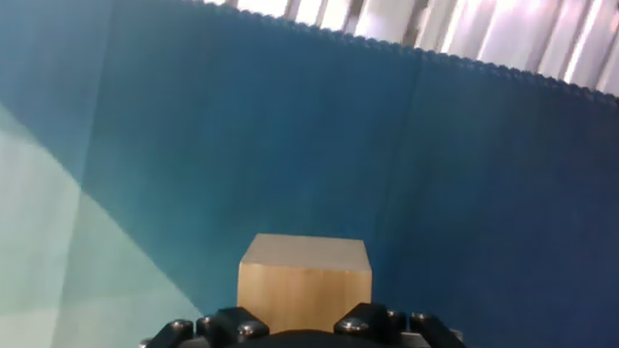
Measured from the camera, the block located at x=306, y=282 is 6.7 inches away.
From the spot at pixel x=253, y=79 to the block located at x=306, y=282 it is 8.6 inches.
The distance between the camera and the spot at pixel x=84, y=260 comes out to 15.4 inches.
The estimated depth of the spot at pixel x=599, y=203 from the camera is 13.8 inches.
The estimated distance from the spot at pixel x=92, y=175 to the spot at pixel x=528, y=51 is 12.2 inches.
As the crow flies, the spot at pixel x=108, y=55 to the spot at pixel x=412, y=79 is 8.3 inches.
